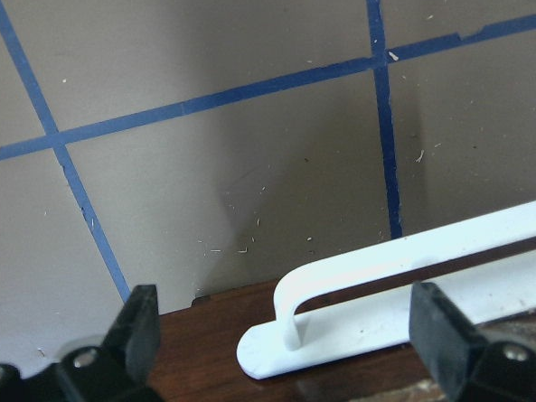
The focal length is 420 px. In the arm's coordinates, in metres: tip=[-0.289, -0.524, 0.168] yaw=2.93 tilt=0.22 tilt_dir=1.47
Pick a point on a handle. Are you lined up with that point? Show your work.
Handle: pixel (484, 232)
Where the gripper would land: (267, 141)
Offset right in the image ≈ 0.086 m
Offset up in the image ≈ 0.007 m (measured parallel to the ground, though from here the point appears below the landing spot)
Image right, in the arm's axes = (cos(yaw), sin(yaw)) = (cos(2.93), sin(2.93)) = (-0.978, 0.210)
Image up, in the arm's axes = (-sin(yaw), cos(yaw)) = (-0.210, -0.978)
Move = offset right × image right + offset up × image up = 0.086 × (-0.978, 0.210) + 0.007 × (-0.210, -0.978) = (-0.086, 0.011) m
Goal = tip + move = (-0.289, -0.524) + (-0.086, 0.011) = (-0.375, -0.513) m
Distance to move = √((-0.086)² + 0.011²) = 0.087 m
Lined up (within 0.02 m)? 0.087 ≥ 0.02, so no
